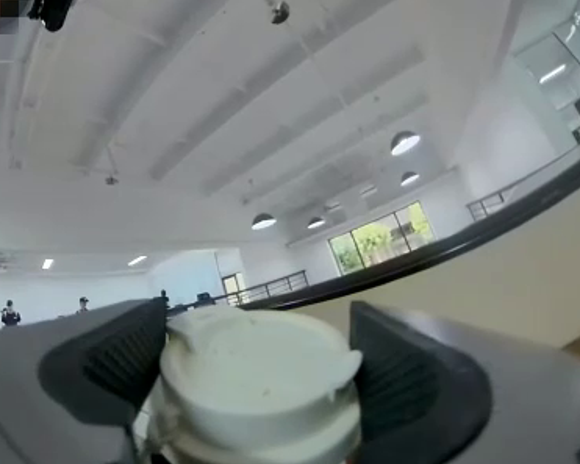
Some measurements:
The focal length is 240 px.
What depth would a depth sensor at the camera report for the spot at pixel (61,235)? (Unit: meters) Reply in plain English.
Its depth is about 2.78 meters.
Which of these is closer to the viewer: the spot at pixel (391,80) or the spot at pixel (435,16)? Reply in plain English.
The closer one is the spot at pixel (435,16).
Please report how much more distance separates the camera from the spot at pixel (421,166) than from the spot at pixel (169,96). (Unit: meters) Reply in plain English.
It's 2.96 meters deeper.
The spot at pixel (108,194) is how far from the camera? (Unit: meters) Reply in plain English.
Close to 3.46 meters.
